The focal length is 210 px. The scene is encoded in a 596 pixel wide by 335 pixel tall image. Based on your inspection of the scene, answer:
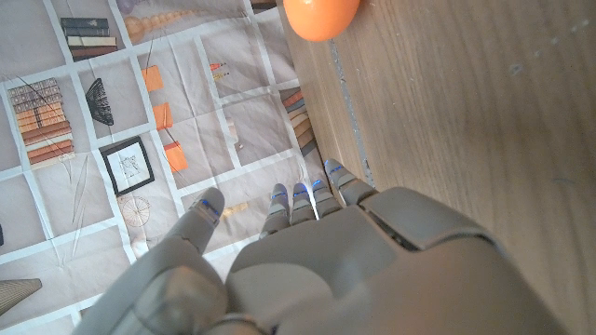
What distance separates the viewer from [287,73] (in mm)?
544

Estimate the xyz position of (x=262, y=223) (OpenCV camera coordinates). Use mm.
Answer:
(-75, 113, 499)

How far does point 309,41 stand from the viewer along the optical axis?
0.37 m

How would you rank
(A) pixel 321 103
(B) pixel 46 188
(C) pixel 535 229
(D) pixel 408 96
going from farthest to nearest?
(B) pixel 46 188, (A) pixel 321 103, (D) pixel 408 96, (C) pixel 535 229

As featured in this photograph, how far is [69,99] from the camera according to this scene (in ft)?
1.60

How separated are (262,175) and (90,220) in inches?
15.86

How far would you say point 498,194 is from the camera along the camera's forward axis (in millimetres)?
124

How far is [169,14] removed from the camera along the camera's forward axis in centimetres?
51.0

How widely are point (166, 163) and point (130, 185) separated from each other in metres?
0.09

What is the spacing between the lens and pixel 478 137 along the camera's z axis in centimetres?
12.6

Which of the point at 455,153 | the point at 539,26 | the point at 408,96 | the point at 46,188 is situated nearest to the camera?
the point at 539,26

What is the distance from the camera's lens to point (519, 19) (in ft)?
0.30

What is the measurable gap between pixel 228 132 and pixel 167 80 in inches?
7.58

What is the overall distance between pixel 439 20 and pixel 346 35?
12.7cm

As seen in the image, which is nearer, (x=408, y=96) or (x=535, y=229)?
(x=535, y=229)

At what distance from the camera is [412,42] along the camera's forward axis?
15.3 cm

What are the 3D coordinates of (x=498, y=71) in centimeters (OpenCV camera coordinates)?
(10.4, -4.7, 10.6)

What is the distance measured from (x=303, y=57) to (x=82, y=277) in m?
0.67

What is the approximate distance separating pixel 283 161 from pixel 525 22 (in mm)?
436

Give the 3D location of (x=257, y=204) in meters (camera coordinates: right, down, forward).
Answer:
(-0.087, 0.071, 0.505)

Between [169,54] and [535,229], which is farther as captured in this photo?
[169,54]

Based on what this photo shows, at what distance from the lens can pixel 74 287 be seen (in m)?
0.47

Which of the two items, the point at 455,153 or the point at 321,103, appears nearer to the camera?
the point at 455,153
